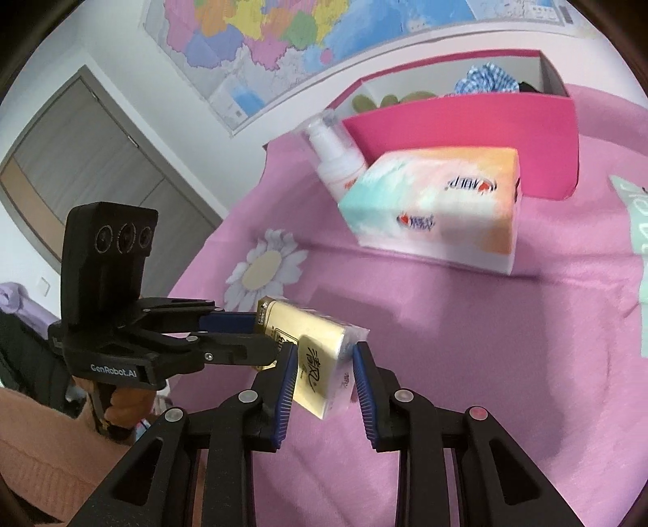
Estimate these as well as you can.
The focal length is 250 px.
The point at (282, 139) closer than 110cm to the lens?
yes
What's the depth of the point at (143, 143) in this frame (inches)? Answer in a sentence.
The camera sees the point at (143, 143) at a depth of 37.7in.
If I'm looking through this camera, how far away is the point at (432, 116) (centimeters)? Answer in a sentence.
The range from the camera to the point at (432, 116) is 14.8cm.
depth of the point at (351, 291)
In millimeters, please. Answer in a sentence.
The point at (351, 291) appears at a camera distance of 201mm.
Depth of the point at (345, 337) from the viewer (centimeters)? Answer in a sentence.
The camera is separated from the point at (345, 337) by 11.5cm.
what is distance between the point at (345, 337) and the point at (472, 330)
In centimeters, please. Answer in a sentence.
distance from the point at (345, 337) to the point at (472, 330) is roughly 7.8cm
